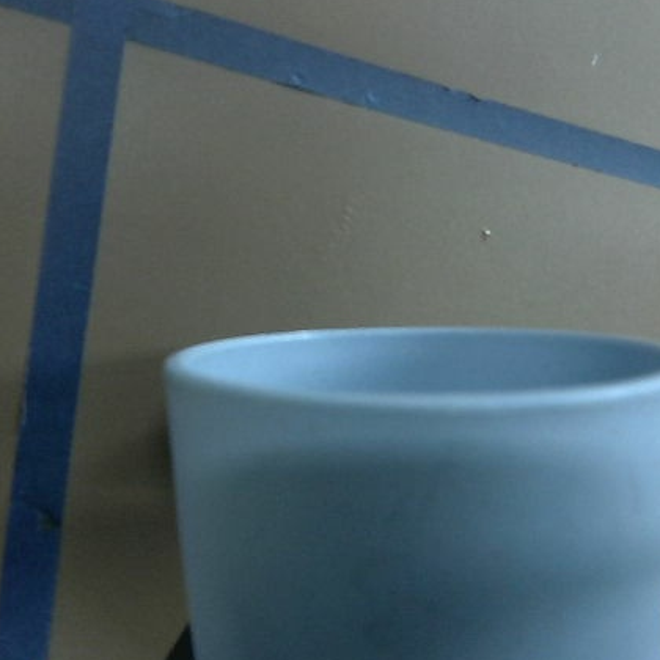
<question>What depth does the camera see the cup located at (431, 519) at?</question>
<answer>Roughly 4.5 in from the viewpoint.</answer>
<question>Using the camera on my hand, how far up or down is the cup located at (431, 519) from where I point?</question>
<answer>Jog 1.5 in up.</answer>
